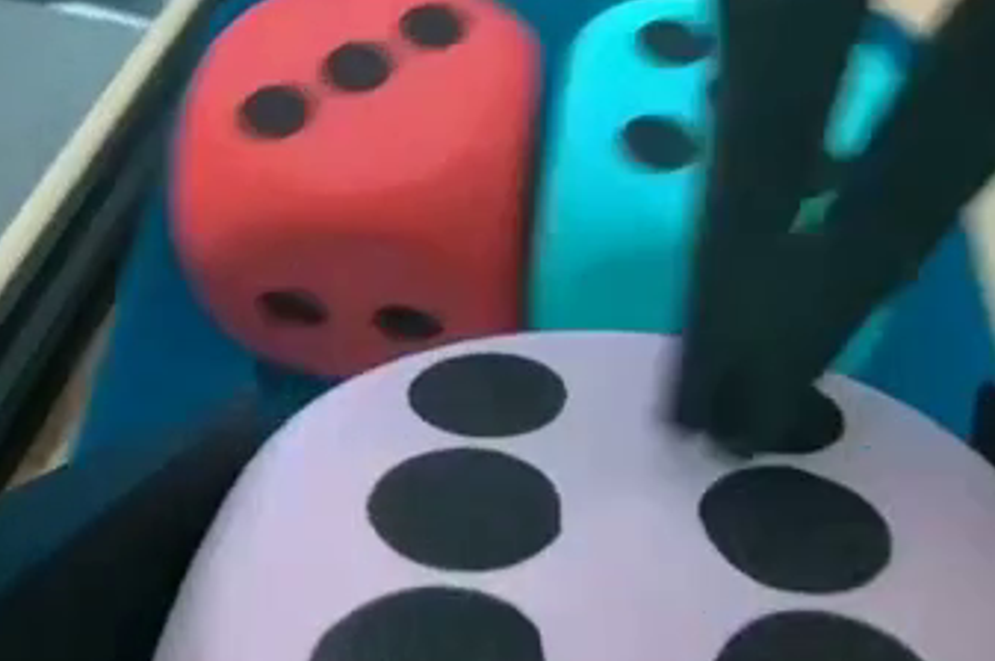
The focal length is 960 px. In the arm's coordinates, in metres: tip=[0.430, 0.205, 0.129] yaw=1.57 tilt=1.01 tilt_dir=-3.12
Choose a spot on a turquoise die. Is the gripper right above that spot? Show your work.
Turquoise die: at (636, 157)
Spot straight below the gripper: (635, 420)
Gap right in the picture ~ 0.007 m
Gap up in the picture ~ 0.088 m
Picture right, in the arm's axes = (cos(yaw), sin(yaw)) = (cos(1.57), sin(1.57)) = (0.001, 1.000)
Picture up, in the arm's axes = (-sin(yaw), cos(yaw)) = (-1.000, 0.001)
Move = gap right * picture right + gap up * picture up = 0.007 * (0.001, 1.000) + 0.088 * (-1.000, 0.001) = (-0.088, 0.007) m
Goal = tip + move = (0.430, 0.205) + (-0.088, 0.007) = (0.342, 0.212) m
Distance to move = sqrt((-0.088)**2 + 0.007**2) = 0.088 m
Lined up (within 0.02 m)? 0.088 >= 0.02, so no
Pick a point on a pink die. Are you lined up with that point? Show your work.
Pink die: at (630, 570)
Spot straight below the gripper: (635, 420)
Gap right in the picture ~ -0.003 m
Gap up in the picture ~ -0.026 m
Picture right, in the arm's axes = (cos(yaw), sin(yaw)) = (cos(1.57), sin(1.57)) = (0.001, 1.000)
Picture up, in the arm's axes = (-sin(yaw), cos(yaw)) = (-1.000, 0.001)
Move = gap right * picture right + gap up * picture up = -0.003 * (0.001, 1.000) + (-0.026) * (-1.000, 0.001) = (0.026, -0.003) m
Goal = tip + move = (0.430, 0.205) + (0.026, -0.003) = (0.456, 0.202) m
Distance to move = sqrt(0.026**2 + (-0.003)**2) = 0.026 m
Lined up (within 0.02 m)? 0.026 >= 0.02, so no
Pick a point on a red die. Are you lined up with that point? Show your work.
Red die: at (349, 157)
Spot straight below the gripper: (635, 420)
Gap right in the picture ~ -0.054 m
Gap up in the picture ~ 0.088 m
Picture right, in the arm's axes = (cos(yaw), sin(yaw)) = (cos(1.57), sin(1.57)) = (0.001, 1.000)
Picture up, in the arm's axes = (-sin(yaw), cos(yaw)) = (-1.000, 0.001)
Move = gap right * picture right + gap up * picture up = -0.054 * (0.001, 1.000) + 0.088 * (-1.000, 0.001) = (-0.088, -0.054) m
Goal = tip + move = (0.430, 0.205) + (-0.088, -0.054) = (0.342, 0.151) m
Distance to move = sqrt((-0.088)**2 + (-0.054)**2) = 0.103 m
Lined up (within 0.02 m)? 0.103 >= 0.02, so no
